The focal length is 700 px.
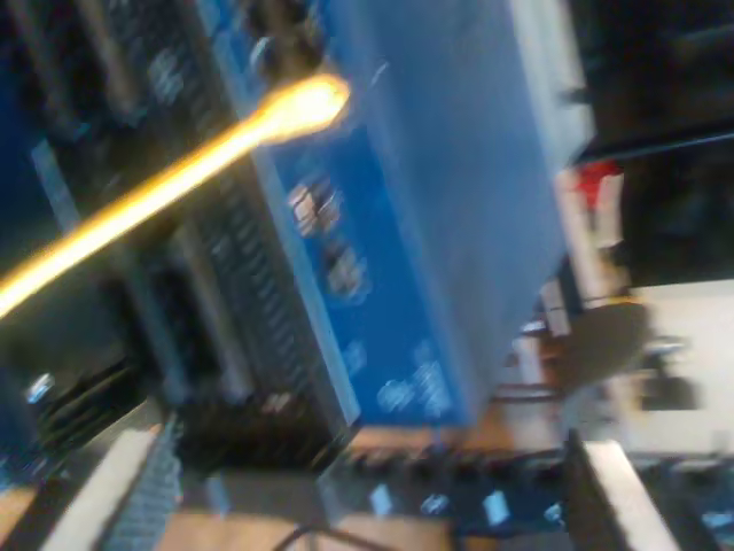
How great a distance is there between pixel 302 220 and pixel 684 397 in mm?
2233

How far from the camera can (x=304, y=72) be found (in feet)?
0.716

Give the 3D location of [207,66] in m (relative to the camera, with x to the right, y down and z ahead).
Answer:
(-0.053, -0.065, 0.221)

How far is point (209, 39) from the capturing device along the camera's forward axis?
220mm

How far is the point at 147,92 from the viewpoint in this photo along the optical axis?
23.7 centimetres

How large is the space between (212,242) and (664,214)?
106.9cm

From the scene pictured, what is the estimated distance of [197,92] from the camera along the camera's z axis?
0.738 feet

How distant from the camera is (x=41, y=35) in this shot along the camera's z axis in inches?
9.66

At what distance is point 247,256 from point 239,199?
2.0 cm

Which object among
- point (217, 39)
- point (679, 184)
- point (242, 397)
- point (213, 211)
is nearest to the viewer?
point (217, 39)

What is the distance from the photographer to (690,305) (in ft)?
7.170

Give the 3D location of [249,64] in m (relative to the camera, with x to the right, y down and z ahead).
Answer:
(-0.040, -0.066, 0.222)

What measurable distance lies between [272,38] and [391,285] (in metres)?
0.086

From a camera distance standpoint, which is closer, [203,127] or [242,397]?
[203,127]

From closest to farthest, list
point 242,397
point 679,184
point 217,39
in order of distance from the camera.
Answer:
point 217,39
point 242,397
point 679,184

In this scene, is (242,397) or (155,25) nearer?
(155,25)

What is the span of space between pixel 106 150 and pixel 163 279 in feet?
0.165

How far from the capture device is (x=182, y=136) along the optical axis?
23.7cm

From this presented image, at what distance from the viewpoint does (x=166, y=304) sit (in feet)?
0.867

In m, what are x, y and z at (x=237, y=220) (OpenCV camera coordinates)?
(-0.047, -0.018, 0.238)

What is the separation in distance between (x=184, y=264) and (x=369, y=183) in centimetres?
8.0

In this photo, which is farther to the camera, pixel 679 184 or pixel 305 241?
pixel 679 184

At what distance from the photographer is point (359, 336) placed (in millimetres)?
240
